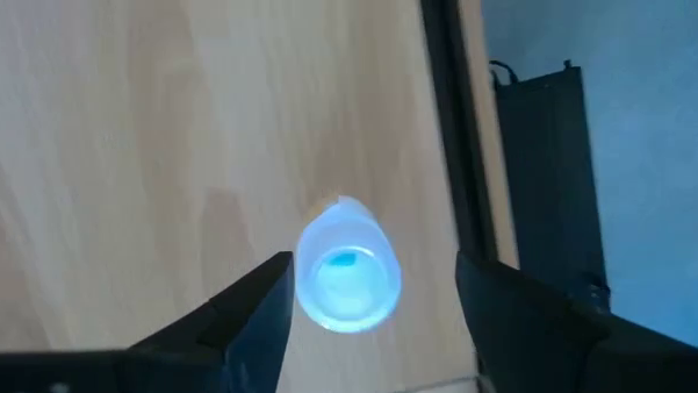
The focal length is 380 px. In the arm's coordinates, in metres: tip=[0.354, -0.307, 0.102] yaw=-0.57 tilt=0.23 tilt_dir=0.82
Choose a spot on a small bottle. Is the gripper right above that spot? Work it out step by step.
Small bottle: pixel (346, 265)
Going straight down, the gripper lands at: (375, 267)
Error right in the image ≈ -0.008 m
Error up in the image ≈ 0.000 m
Image right, in the arm's axes = (cos(yaw), sin(yaw)) = (cos(-0.57), sin(-0.57)) = (0.842, -0.540)
Image up, in the arm's axes = (-sin(yaw), cos(yaw)) = (0.540, 0.842)
Move = error right * image right + error up * image up = -0.008 * (0.842, -0.540) + 0.000 * (0.540, 0.842) = (-0.007, 0.004) m
Goal = tip + move = (0.354, -0.307) + (-0.007, 0.004) = (0.347, -0.303) m
Distance to move = sqrt((-0.007)^2 + 0.004^2) = 0.008 m
Lined up (within 0.02 m)? 0.008 < 0.02, so yes
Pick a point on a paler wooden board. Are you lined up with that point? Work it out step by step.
Paler wooden board: pixel (175, 118)
Going straight down, the gripper lands at: (375, 267)
Error right in the image ≈ -0.077 m
Error up in the image ≈ 0.048 m
Image right, in the arm's axes = (cos(yaw), sin(yaw)) = (cos(-0.57), sin(-0.57)) = (0.842, -0.540)
Image up, in the arm's axes = (-sin(yaw), cos(yaw)) = (0.540, 0.842)
Move = error right * image right + error up * image up = -0.077 * (0.842, -0.540) + 0.048 * (0.540, 0.842) = (-0.039, 0.082) m
Goal = tip + move = (0.354, -0.307) + (-0.039, 0.082) = (0.315, -0.225) m
Distance to move = sqrt((-0.039)^2 + 0.082^2) = 0.091 m
Lined up (within 0.02 m)? 0.091 >= 0.02, so no
